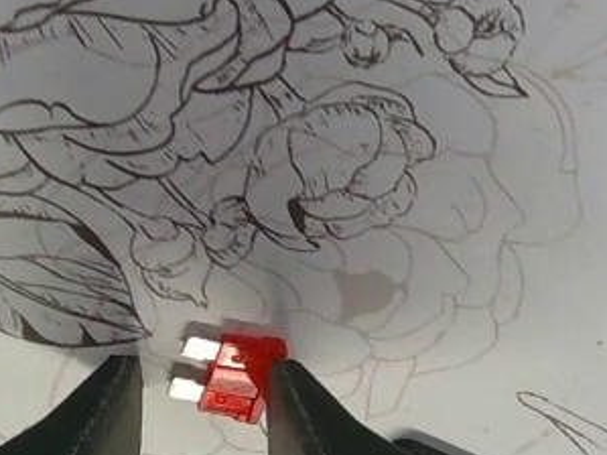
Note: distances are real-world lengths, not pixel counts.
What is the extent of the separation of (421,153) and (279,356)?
0.152 feet

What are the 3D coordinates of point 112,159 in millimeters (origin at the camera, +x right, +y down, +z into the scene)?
(-31, -11, 128)

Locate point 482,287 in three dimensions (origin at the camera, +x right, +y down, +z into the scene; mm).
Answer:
(33, 12, 155)

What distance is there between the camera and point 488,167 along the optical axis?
143 millimetres

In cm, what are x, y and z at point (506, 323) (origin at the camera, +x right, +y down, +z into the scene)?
(3.9, 1.9, 16.1)

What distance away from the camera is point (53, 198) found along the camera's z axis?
12.9 cm

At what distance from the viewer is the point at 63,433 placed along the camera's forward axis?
98 mm

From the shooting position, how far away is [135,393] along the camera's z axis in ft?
0.424

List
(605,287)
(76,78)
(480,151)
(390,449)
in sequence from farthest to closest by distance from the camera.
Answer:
(605,287) → (480,151) → (76,78) → (390,449)

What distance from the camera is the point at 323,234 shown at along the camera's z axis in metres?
0.142

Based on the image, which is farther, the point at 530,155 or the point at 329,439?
the point at 530,155

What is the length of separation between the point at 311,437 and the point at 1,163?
6.6 cm

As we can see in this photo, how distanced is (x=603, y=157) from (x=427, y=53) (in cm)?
3.9

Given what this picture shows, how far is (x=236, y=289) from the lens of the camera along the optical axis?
0.474 ft

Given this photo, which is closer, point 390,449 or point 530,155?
point 390,449

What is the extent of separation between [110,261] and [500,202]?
70 millimetres

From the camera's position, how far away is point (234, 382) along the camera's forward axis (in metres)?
0.152

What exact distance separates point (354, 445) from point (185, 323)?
0.184 feet

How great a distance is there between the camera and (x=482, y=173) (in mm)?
143

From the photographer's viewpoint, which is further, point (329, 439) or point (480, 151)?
point (480, 151)

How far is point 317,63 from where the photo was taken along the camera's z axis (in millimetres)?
127

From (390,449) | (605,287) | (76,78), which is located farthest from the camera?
(605,287)

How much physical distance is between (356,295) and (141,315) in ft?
0.132
